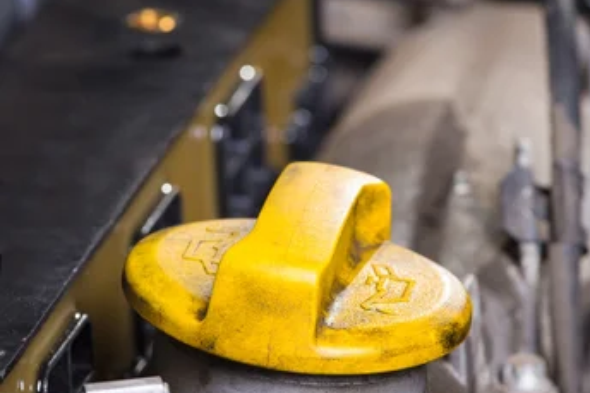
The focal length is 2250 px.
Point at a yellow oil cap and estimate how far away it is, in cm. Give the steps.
Location: (302, 284)
Endpoints: (127, 270), (467, 297)
Size in pixels = sqrt((467 - 127)^2 + (297 - 270)^2) = 341 px
Physical size ≈ 6.7 cm
Distance = focal length * physical size / size in pixels = 2250 * 6.7 / 341 = 44.2 cm
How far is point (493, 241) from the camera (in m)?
0.592
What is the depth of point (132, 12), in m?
0.658
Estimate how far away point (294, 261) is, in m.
0.437
